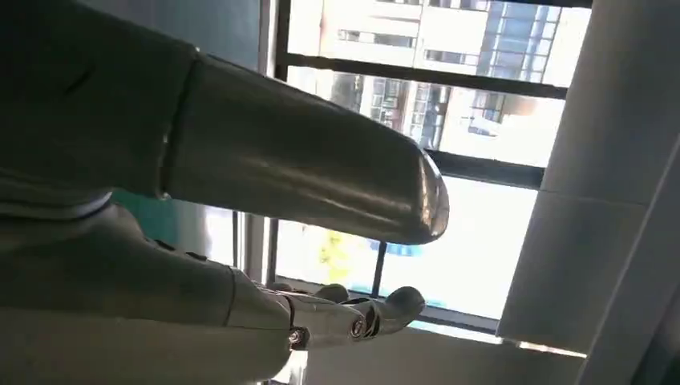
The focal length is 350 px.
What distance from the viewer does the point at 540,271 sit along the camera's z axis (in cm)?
167.2

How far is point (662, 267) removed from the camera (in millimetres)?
1457

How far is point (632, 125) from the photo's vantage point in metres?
1.418

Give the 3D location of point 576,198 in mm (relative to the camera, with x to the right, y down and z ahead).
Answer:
(1060, 17, 1549)

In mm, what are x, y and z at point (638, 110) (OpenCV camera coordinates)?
(1213, -345, 1398)

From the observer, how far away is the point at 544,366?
174.7cm

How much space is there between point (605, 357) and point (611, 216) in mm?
658

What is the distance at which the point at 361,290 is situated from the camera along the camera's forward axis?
2.198 meters

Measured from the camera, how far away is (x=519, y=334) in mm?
1768

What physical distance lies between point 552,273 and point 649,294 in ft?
1.186

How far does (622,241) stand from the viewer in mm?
1529

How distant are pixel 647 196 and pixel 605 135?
1.056ft

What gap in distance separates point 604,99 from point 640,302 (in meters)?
0.899

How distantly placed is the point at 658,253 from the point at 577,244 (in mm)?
285

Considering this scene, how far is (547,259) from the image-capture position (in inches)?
64.94

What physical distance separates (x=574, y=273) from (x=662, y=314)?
34.9cm

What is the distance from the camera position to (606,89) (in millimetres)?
1410

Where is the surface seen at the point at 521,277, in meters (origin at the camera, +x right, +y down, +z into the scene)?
(0.893, 0.412, 1.705)
